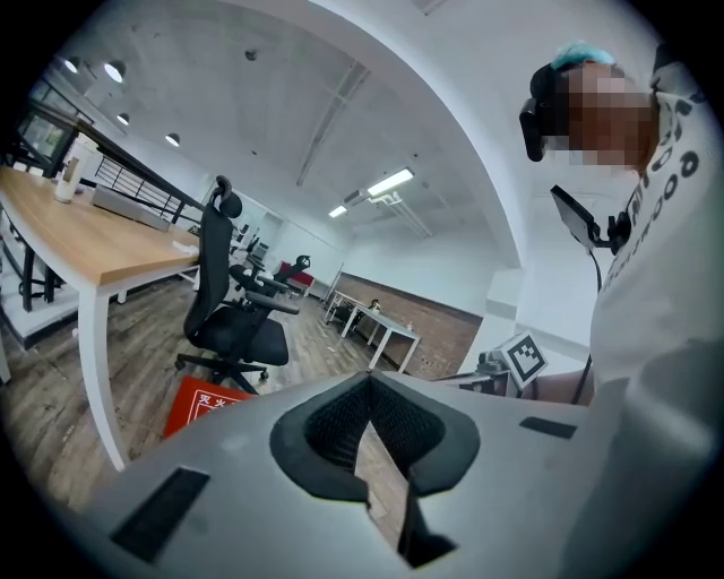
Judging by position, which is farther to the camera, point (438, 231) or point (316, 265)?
point (316, 265)

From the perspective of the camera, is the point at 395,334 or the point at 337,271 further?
the point at 337,271

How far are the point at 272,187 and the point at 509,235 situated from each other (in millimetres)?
6308

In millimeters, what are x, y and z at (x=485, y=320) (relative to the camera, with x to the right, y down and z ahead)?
(1602, 437, 2011)

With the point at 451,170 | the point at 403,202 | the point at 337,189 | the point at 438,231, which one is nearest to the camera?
the point at 451,170

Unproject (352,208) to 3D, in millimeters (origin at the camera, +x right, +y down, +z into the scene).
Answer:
(-388, -2266, 4628)

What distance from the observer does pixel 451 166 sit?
218.2 cm

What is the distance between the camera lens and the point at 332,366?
1957 mm

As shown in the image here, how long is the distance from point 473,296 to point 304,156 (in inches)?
189.50

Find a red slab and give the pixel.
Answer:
[208, 406]

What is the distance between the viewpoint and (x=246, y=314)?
1.020 meters

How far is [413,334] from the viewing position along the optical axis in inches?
113.37

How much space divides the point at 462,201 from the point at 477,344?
241.3cm

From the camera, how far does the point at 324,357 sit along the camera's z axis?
2.096 meters

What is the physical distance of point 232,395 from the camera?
1.101 ft

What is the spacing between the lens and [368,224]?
525.1 centimetres

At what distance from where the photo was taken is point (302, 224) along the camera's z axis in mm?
5504

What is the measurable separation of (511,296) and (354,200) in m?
3.545
